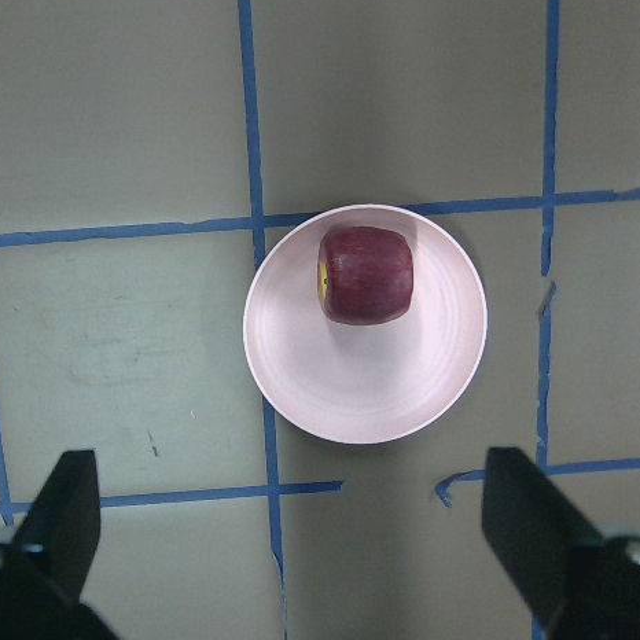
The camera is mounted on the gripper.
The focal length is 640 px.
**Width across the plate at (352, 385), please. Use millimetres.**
197 millimetres

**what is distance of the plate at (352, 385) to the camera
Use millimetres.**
550 millimetres

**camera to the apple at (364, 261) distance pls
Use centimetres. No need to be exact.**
46 centimetres

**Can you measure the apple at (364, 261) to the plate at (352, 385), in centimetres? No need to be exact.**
14 centimetres

